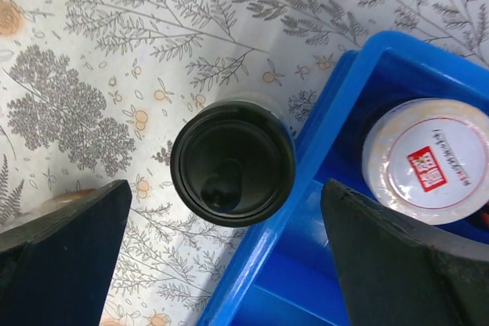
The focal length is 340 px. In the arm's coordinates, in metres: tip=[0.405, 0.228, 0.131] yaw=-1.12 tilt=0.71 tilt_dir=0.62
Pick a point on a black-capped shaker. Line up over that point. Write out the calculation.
Black-capped shaker: pixel (233, 163)
Going straight down, the gripper lands at: (223, 183)
Gap right in the picture: about 0.002 m
Gap up in the picture: about 0.007 m
Picture right, in the arm's axes = (cos(yaw), sin(yaw)) = (cos(-1.12), sin(-1.12)) = (0.436, -0.900)
Picture up, in the arm's axes = (-sin(yaw), cos(yaw)) = (0.900, 0.436)
Move = gap right * picture right + gap up * picture up = 0.002 * (0.436, -0.900) + 0.007 * (0.900, 0.436) = (0.007, 0.001) m
Goal = tip + move = (0.405, 0.228) + (0.007, 0.001) = (0.412, 0.229) m
Length of the move = sqrt(0.007^2 + 0.001^2) = 0.007 m
Lined up already (within 0.02 m)? 0.007 < 0.02, so yes
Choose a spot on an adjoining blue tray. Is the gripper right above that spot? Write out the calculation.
Adjoining blue tray: pixel (333, 110)
Going straight down, the gripper lands at: (223, 183)
Gap right in the picture: about 0.052 m
Gap up in the picture: about 0.028 m
Picture right, in the arm's axes = (cos(yaw), sin(yaw)) = (cos(-1.12), sin(-1.12)) = (0.436, -0.900)
Picture up, in the arm's axes = (-sin(yaw), cos(yaw)) = (0.900, 0.436)
Move = gap right * picture right + gap up * picture up = 0.052 * (0.436, -0.900) + 0.028 * (0.900, 0.436) = (0.048, -0.035) m
Goal = tip + move = (0.405, 0.228) + (0.048, -0.035) = (0.453, 0.193) m
Length of the move = sqrt(0.048^2 + (-0.035)^2) = 0.059 m
Lined up (within 0.02 m)? 0.059 >= 0.02, so no
